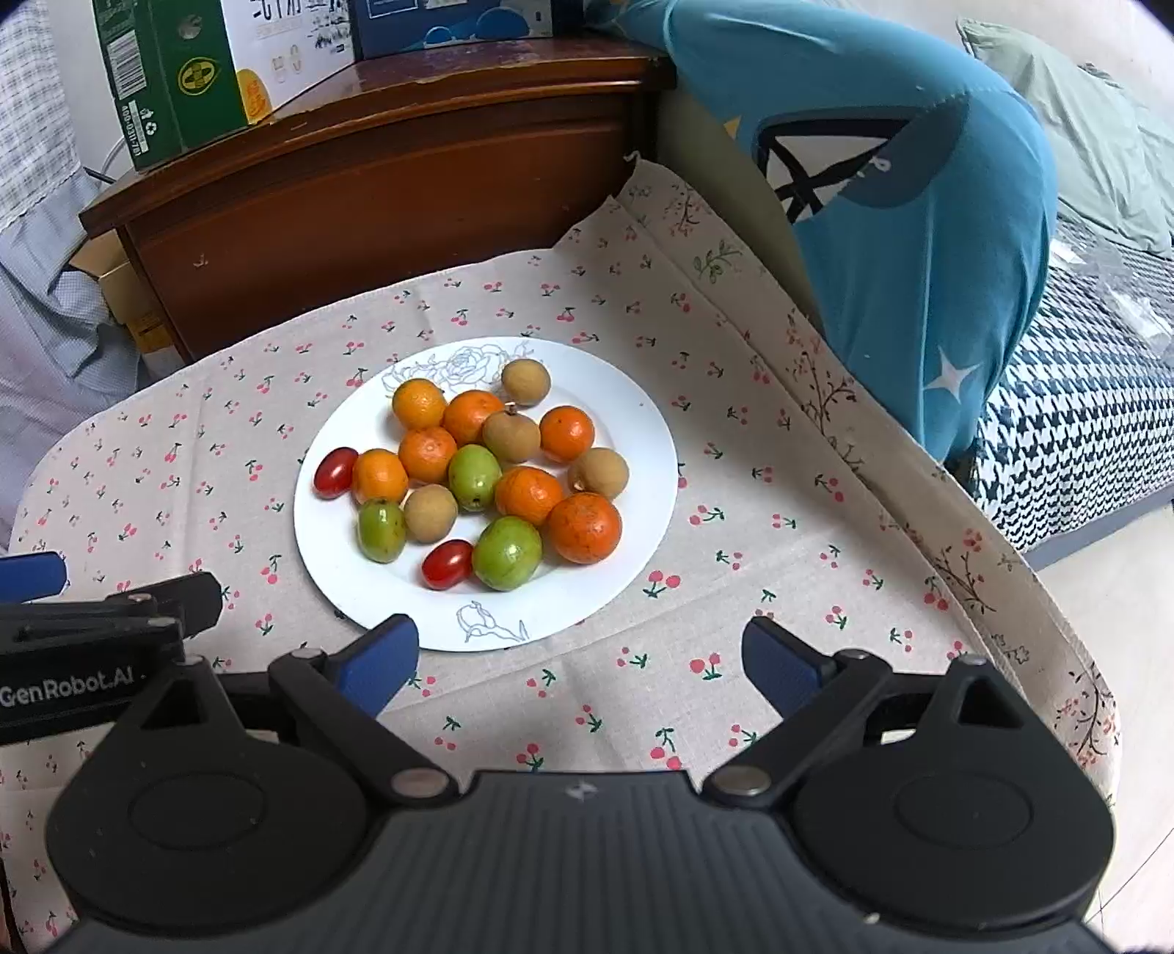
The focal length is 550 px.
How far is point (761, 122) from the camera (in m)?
0.233
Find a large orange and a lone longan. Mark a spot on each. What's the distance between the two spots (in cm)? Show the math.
Large orange: at (585, 528), depth ≈ 23.9 cm
Lone longan: at (525, 382), depth ≈ 30.3 cm
Difference in the image plane ≈ 8.4 cm
Depth difference = 30.3 - 23.9 = 6.4 cm
Total distance = sqrt(difference in the image plane^2 + depth difference^2) = sqrt(8.4^2 + 6.4^2) = 10.6 cm
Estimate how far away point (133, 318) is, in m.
0.475
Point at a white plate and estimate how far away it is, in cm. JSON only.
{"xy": [630, 470], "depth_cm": 28.4}
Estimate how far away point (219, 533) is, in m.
0.278
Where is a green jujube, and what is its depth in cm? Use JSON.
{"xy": [507, 551], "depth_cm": 23.6}
